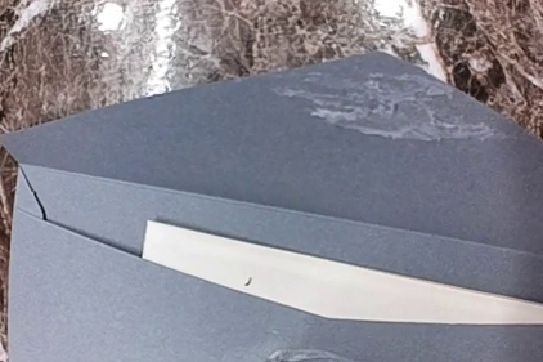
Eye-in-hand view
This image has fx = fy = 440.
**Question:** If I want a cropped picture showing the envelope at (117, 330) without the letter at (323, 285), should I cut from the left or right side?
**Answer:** right

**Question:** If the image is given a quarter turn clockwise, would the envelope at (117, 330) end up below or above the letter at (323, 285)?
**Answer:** above

